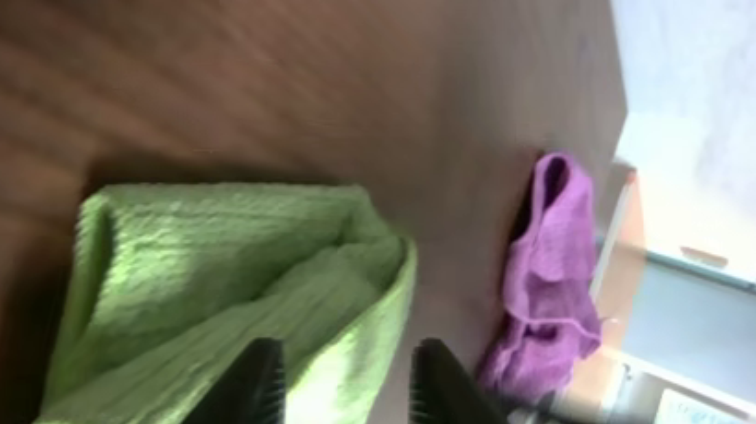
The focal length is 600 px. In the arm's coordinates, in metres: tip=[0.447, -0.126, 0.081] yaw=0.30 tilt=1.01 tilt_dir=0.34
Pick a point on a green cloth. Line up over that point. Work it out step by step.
Green cloth: at (220, 264)
Where the gripper would land: (13, 213)
Gap right in the image ≈ 0.042 m
Gap up in the image ≈ -0.030 m
Image right, in the arm's axes = (cos(yaw), sin(yaw)) = (cos(0.30), sin(0.30)) = (0.955, 0.296)
Image up, in the arm's axes = (-sin(yaw), cos(yaw)) = (-0.296, 0.955)
Move = gap right × image right + gap up × image up = 0.042 × (0.955, 0.296) + (-0.030) × (-0.296, 0.955) = (0.049, -0.016) m
Target = tip + move = (0.447, -0.126) + (0.049, -0.016) = (0.496, -0.142) m
Length of the move = √(0.049² + (-0.016)²) = 0.052 m
Lined up to begin with (within 0.02 m)? 0.052 ≥ 0.02, so no
